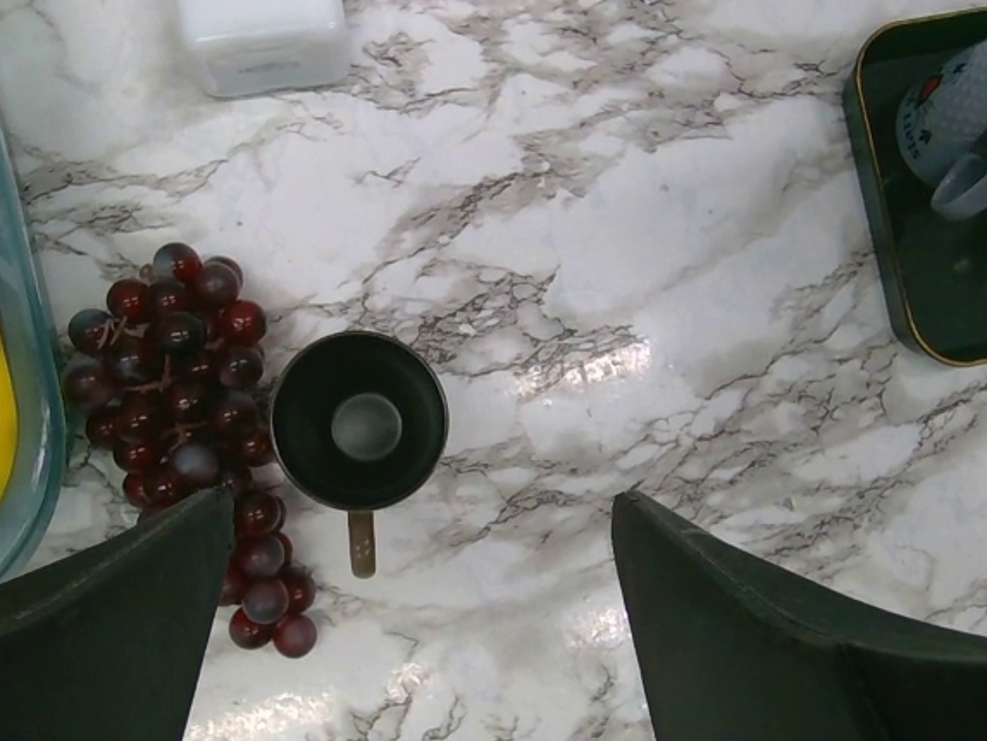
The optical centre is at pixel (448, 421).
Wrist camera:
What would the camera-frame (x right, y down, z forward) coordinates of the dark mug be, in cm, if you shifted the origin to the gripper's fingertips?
(-3.8, -1.8, 18.1)
